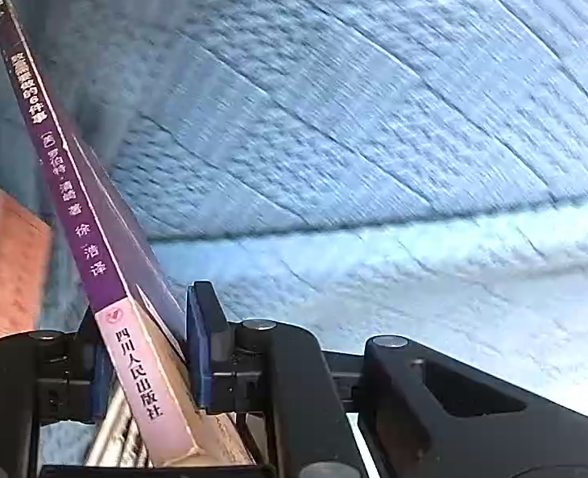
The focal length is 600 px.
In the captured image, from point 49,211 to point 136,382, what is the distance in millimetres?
251

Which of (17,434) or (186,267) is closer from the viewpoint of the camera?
(17,434)

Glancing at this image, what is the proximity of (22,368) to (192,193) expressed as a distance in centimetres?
28.0

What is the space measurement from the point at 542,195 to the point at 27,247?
12.12 inches

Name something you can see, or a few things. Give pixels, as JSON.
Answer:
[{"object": "thin purple book", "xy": [62, 173]}]

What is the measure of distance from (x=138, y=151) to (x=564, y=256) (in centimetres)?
28.5

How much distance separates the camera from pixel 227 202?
0.36 meters

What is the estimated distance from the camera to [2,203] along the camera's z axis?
0.27 meters

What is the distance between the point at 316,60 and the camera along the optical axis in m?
0.29

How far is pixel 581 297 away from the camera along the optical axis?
43.8 cm

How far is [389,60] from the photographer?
292 millimetres

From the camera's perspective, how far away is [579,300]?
0.44 meters

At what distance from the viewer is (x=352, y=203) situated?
365mm

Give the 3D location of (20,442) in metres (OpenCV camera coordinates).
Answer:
(-0.032, 0.026, 0.066)

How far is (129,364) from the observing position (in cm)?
10.8

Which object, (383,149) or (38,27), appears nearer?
(38,27)

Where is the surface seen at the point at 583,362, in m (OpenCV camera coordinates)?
(0.297, 0.129, 0.556)

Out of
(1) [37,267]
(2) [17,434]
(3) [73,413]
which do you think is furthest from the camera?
(1) [37,267]
